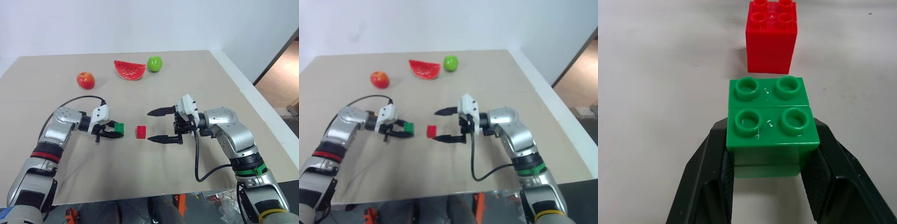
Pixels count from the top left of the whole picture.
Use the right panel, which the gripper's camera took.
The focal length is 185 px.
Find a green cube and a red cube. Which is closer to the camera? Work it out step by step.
Green cube: pixel (770, 126), depth ≈ 7.0 cm
Red cube: pixel (772, 35), depth ≈ 11.1 cm
Comparison: 7.0 < 11.1
Closer to the camera: green cube
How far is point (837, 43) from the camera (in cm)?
14.8
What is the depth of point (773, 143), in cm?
6.6
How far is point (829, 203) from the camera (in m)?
0.063
